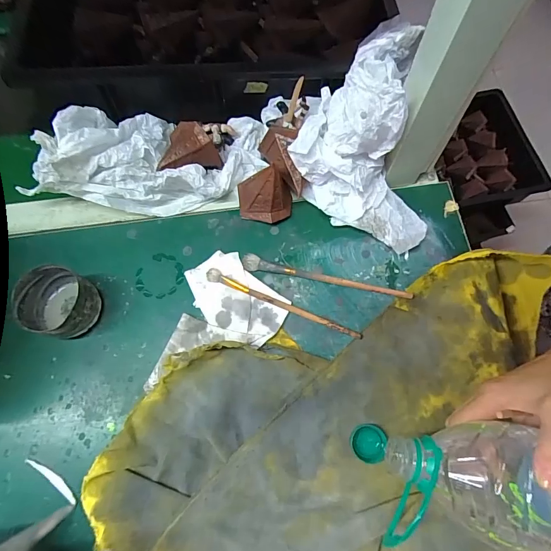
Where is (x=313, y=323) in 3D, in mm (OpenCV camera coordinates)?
(39, 50, 377)

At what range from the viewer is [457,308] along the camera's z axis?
37.8cm

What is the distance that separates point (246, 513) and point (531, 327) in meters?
0.377

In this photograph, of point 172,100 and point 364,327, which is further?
point 172,100

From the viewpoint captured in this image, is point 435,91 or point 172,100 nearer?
point 435,91

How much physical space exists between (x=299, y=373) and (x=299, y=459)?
76mm

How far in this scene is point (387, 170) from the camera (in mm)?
393

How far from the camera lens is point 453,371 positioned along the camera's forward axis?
1.182ft

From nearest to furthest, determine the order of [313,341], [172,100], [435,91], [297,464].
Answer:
[435,91] < [297,464] < [313,341] < [172,100]

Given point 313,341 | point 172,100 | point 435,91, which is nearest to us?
point 435,91

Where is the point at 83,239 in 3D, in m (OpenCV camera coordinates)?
(-0.218, -0.041, 0.412)

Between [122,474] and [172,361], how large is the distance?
4.13 inches

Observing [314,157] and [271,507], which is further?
[314,157]

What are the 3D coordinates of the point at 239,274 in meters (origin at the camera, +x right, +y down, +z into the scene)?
(-0.039, -0.001, 0.391)

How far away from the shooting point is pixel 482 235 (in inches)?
36.29

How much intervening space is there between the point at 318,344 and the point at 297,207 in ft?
0.525

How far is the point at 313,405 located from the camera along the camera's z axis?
1.134 feet

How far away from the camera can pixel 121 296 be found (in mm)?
390

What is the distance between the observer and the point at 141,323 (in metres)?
0.384

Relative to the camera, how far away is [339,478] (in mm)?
328

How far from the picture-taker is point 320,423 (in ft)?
1.120

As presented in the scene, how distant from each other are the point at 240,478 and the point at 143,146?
349mm

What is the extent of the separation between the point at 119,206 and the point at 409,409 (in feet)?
1.210
